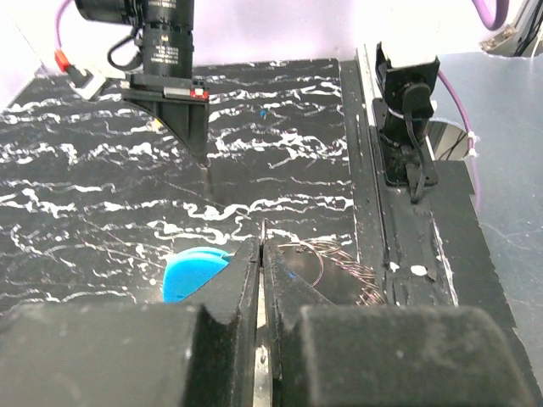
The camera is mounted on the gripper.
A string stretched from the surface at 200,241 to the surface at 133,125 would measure 30.5 centimeters.
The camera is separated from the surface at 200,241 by 45.0 centimeters.
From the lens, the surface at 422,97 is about 42.0 centimeters away.
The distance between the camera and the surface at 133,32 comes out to 37.9 centimeters.
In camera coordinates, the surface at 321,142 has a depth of 54.2 centimeters.
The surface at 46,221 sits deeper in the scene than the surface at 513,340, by 16.1 centimeters.
